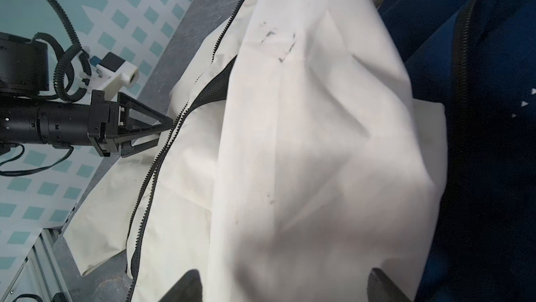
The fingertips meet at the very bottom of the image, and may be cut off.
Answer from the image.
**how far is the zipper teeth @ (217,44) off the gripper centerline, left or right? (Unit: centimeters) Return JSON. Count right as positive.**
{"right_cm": -11.7}

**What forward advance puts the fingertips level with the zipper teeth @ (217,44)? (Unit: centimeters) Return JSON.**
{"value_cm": 36.2}

